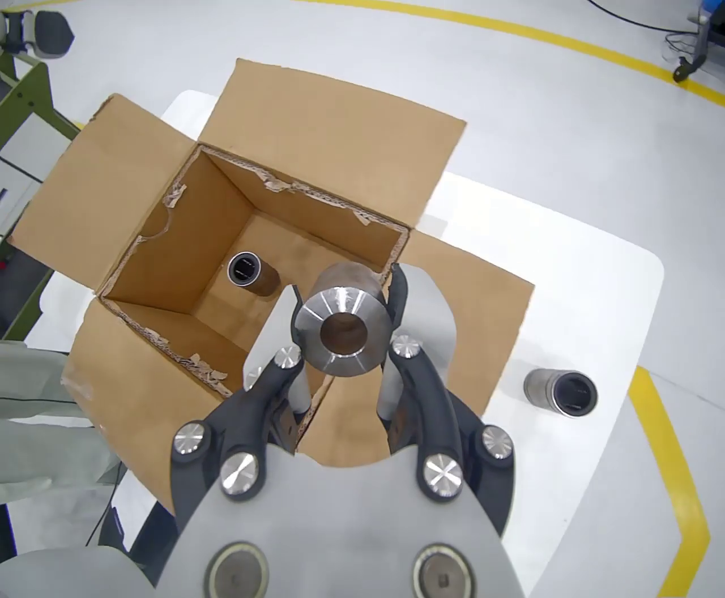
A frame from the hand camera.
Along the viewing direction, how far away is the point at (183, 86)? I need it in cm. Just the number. 155.2
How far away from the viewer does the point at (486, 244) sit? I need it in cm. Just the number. 40.5
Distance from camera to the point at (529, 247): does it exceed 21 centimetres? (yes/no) yes
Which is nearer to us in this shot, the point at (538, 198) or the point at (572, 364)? point at (572, 364)
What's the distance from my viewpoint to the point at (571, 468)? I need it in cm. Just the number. 31.6
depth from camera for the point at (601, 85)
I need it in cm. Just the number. 115.7
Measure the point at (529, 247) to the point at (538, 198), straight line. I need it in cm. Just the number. 90.2
